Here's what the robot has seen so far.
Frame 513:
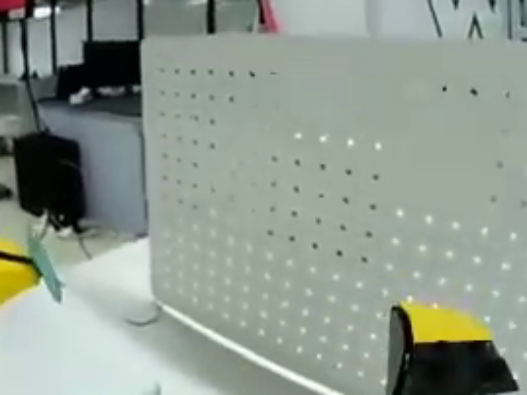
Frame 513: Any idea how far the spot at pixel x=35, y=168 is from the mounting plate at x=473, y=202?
Around 269.4 cm.
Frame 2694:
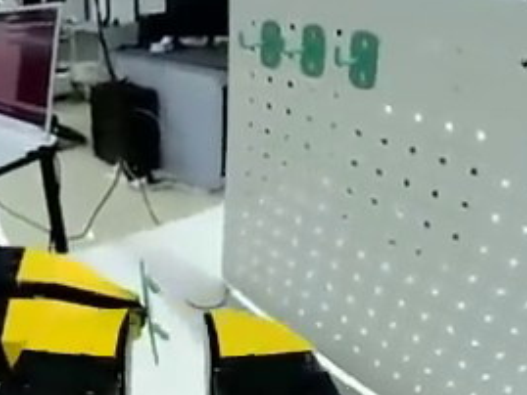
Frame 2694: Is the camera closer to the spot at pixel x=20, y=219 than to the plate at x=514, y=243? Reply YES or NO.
NO.
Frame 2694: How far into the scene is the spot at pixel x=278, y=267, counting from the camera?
Around 44.7 cm.
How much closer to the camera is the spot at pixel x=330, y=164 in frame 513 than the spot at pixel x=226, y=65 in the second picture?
186.1 cm.
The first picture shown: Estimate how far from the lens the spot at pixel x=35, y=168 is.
Around 242.5 cm.
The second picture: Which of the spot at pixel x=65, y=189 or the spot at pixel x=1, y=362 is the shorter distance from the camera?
The spot at pixel x=1, y=362.
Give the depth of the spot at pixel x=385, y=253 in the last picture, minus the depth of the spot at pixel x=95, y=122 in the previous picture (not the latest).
-199.2 cm.
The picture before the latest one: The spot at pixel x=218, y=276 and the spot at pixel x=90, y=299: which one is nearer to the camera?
The spot at pixel x=218, y=276.
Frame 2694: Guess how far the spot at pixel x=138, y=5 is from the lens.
Around 490.2 cm.
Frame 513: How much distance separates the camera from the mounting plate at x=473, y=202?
Around 29.8 cm.
